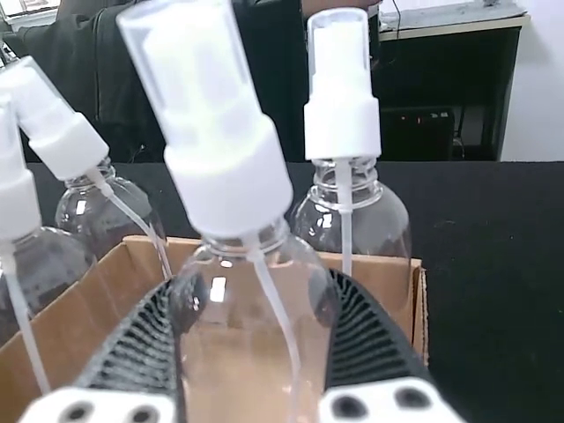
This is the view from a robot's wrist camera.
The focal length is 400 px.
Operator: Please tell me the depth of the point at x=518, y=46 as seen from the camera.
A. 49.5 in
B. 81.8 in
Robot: A. 49.5 in
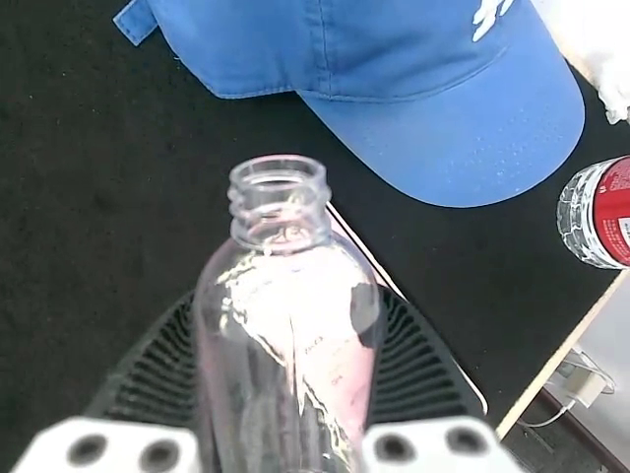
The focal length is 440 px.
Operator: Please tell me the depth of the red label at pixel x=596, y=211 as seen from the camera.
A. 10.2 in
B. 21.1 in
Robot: A. 10.2 in
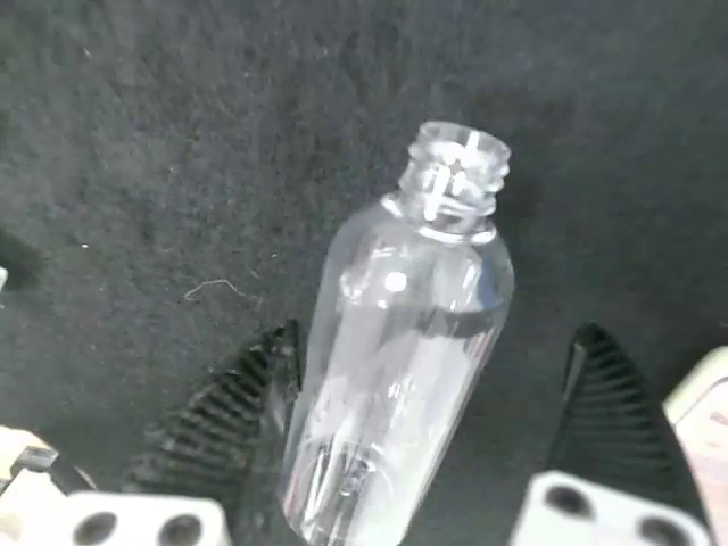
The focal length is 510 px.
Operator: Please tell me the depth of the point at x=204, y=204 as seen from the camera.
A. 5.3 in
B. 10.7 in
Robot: A. 5.3 in
